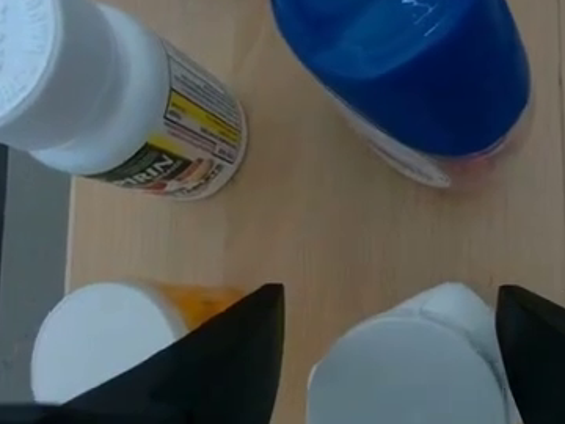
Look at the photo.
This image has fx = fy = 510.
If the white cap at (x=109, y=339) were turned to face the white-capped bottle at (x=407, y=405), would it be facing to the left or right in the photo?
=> right
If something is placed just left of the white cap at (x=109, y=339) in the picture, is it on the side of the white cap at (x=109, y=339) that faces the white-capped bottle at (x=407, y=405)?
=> no
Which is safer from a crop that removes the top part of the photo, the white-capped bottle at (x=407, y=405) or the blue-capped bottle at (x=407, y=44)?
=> the white-capped bottle
